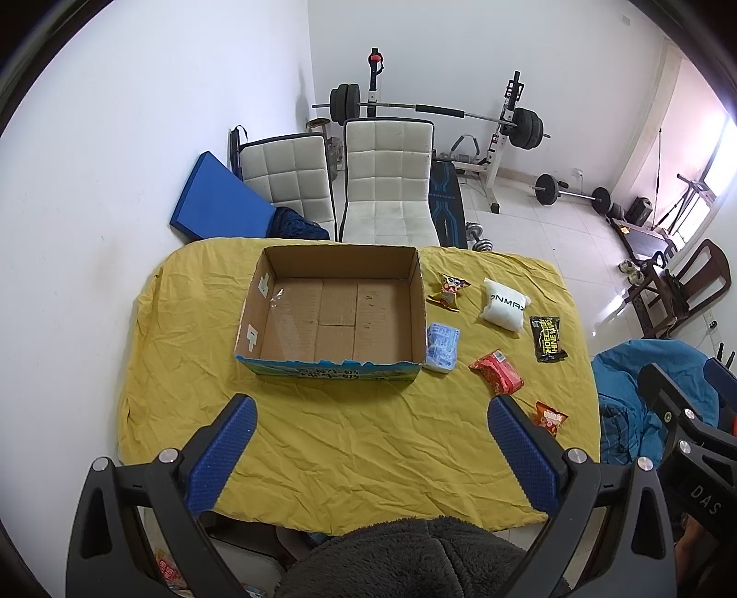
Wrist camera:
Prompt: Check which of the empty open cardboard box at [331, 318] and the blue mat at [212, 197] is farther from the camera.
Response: blue mat

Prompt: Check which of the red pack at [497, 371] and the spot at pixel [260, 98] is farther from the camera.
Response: spot at pixel [260, 98]

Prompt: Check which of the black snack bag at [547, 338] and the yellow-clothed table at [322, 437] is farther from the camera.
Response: black snack bag

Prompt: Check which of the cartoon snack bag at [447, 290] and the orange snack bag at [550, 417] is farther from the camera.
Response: cartoon snack bag

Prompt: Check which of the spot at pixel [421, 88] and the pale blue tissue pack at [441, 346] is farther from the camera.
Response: spot at pixel [421, 88]

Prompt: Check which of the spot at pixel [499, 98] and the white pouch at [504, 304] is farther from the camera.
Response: spot at pixel [499, 98]

